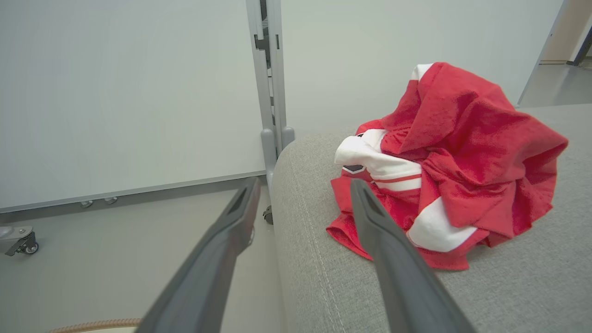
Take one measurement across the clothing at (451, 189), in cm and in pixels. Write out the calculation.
Real size ~ 19.2 cm
Opposite edges: (366, 123), (512, 237)
Size in pixels = sqrt((512 - 366)**2 + (237 - 123)**2) = 185 px
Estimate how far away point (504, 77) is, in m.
0.778
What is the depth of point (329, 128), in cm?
76.5
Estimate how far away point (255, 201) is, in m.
0.100
